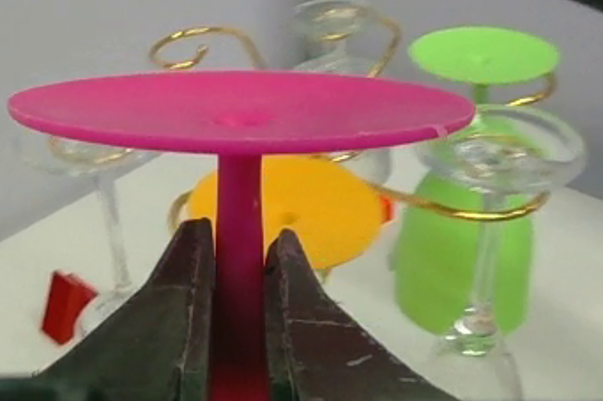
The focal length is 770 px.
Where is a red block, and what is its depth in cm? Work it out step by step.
Location: (73, 294)
Edge pixels: (47, 334), (78, 278)
Apparent span = sqrt((78 - 47)^2 + (334 - 278)^2) = 64 px
Physical span ≈ 6.2 cm
Depth = focal length * physical span / apparent span = 770 * 6.2 / 64 = 74.6 cm
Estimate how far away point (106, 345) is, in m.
0.088
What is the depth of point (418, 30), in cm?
101.6
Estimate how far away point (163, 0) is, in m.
0.922
